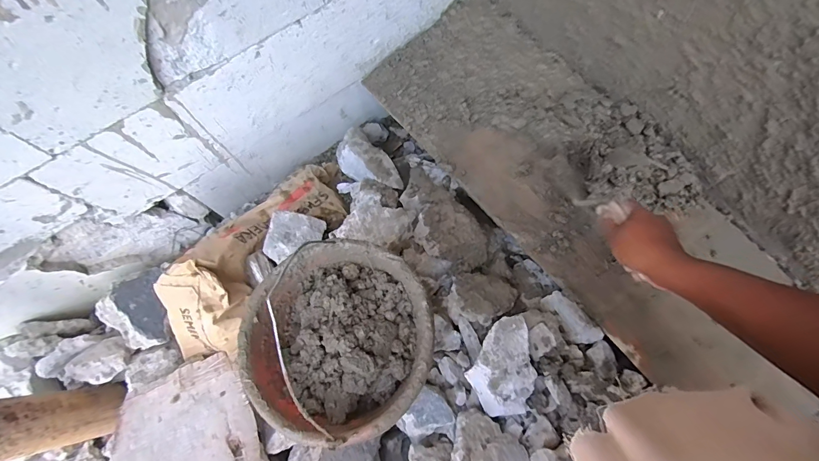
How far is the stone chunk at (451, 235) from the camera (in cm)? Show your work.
Endpoints: (423, 208), (482, 264)
Actual span ≈ 15.2 cm
Span in the image = √((482 - 423)² + (264 - 208)²) = 81 px
Focal length ≈ 370 px
Depth = focal length · actual span / span in the image = 370 · 15.2 / 81 = 69.4 cm
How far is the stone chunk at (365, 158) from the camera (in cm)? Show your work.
Endpoints: (346, 133), (402, 189)
Actual span ≈ 17.8 cm
Span in the image = √((402 - 346)² + (189 - 133)²) = 79 px
Depth = focal length · actual span / span in the image = 370 · 17.8 / 79 = 83.4 cm
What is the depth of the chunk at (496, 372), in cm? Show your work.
Endpoints: (503, 317), (503, 416)
Actual span ≈ 14.3 cm
Span in the image = 416 - 317 = 99 px
Depth = focal length · actual span / span in the image = 370 · 14.3 / 99 = 53.4 cm
